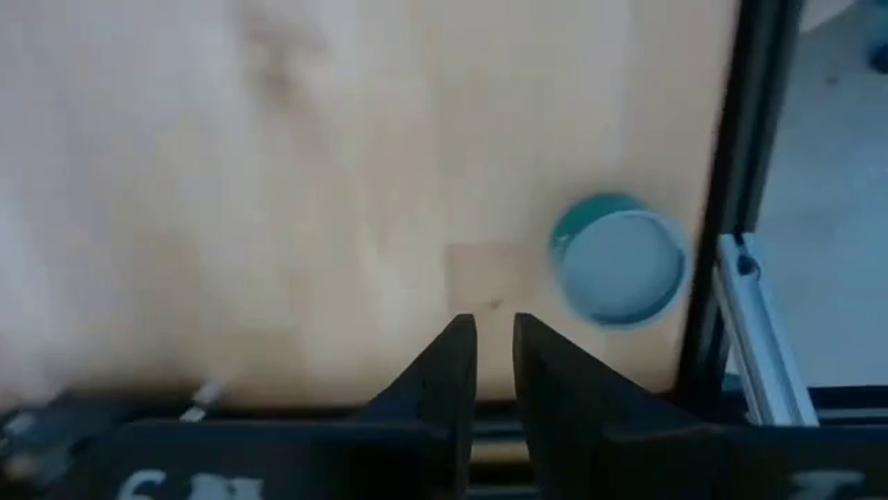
The straight-line distance between the gripper tips and the teal can located at (618,247) is 13.7 cm.
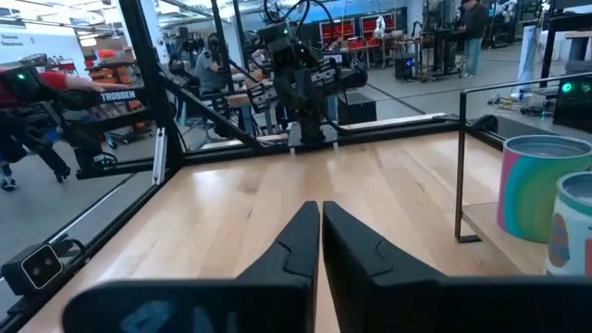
The straight-line distance between the gripper tips and the can located at (543,157) is 24.2 cm.
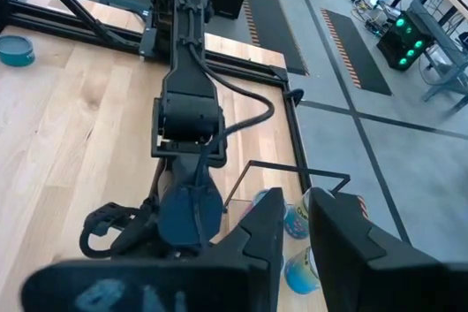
The straight-line distance between the gripper tips and the can located at (299,270) is 41.6 cm.
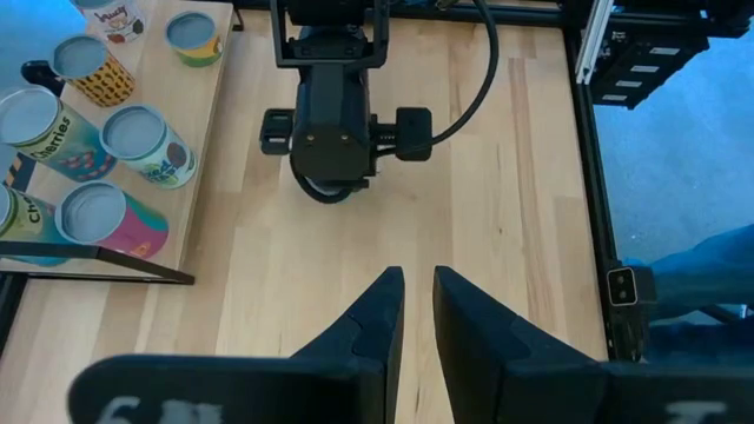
The straight-line distance between the gripper tips and the red-lettered can located at (103,218) is 37.5 cm.
